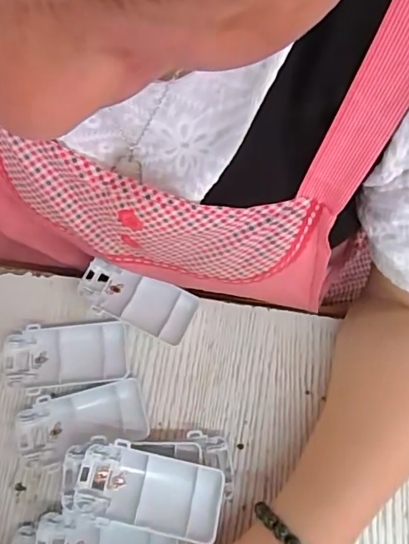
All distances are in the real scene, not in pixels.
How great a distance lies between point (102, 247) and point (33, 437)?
15.2cm

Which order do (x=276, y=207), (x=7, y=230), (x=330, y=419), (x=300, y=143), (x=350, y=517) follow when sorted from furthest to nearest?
(x=7, y=230) → (x=330, y=419) → (x=350, y=517) → (x=276, y=207) → (x=300, y=143)

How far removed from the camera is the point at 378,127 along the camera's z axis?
218 millimetres

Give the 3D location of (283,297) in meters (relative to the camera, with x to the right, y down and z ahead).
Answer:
(0.057, 0.018, 0.357)

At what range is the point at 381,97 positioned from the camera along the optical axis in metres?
0.207

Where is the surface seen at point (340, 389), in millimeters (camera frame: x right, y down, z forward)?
(95, 81, 350)

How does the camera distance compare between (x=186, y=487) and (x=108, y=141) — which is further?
(x=186, y=487)

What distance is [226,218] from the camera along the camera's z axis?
27.9 centimetres

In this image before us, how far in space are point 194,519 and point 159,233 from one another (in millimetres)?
188

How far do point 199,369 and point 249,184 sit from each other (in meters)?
0.183

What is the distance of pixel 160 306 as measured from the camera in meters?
0.392

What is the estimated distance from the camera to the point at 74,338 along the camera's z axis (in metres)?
0.381

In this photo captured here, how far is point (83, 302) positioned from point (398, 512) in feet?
0.921

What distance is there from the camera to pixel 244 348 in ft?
1.293

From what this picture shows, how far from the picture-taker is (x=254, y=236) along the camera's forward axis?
11.41 inches

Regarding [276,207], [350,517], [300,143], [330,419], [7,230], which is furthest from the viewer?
[7,230]

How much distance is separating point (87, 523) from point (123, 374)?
0.102 metres

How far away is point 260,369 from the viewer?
390 mm

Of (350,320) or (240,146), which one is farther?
(350,320)

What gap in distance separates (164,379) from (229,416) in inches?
2.22

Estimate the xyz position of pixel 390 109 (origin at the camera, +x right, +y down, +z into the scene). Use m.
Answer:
(0.080, -0.070, 0.209)

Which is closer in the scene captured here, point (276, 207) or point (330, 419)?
point (276, 207)

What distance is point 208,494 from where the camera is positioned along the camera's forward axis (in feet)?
1.094
